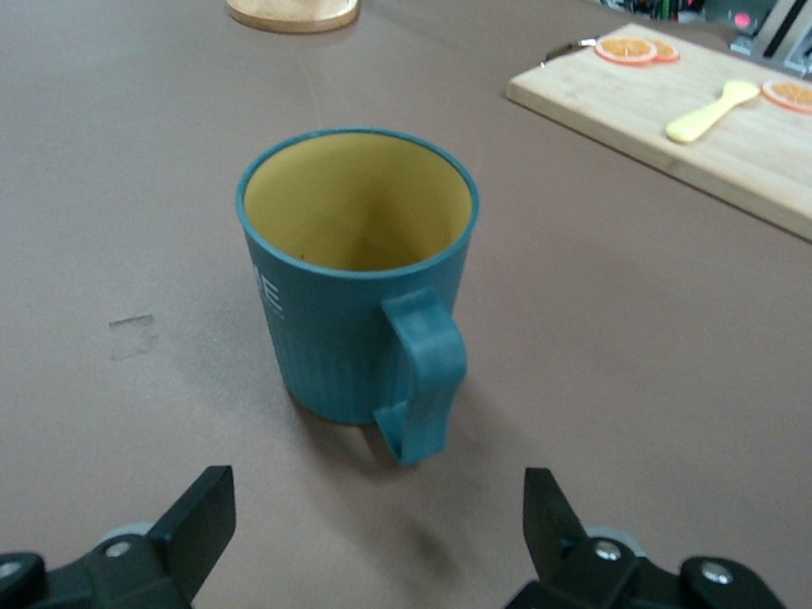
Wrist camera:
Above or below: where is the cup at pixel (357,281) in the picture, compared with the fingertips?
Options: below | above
above
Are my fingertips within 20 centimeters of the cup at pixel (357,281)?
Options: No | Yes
Yes
